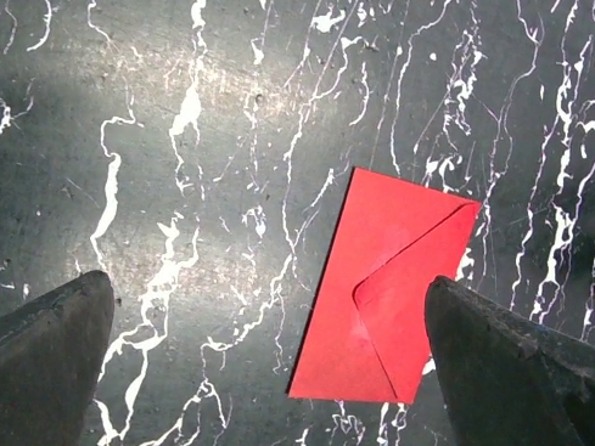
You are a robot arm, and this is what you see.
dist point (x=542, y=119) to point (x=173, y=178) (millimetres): 280
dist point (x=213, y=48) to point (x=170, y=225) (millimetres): 105
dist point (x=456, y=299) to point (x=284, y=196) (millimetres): 213
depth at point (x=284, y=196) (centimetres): 33.3
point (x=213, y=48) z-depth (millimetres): 295
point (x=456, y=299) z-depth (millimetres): 128
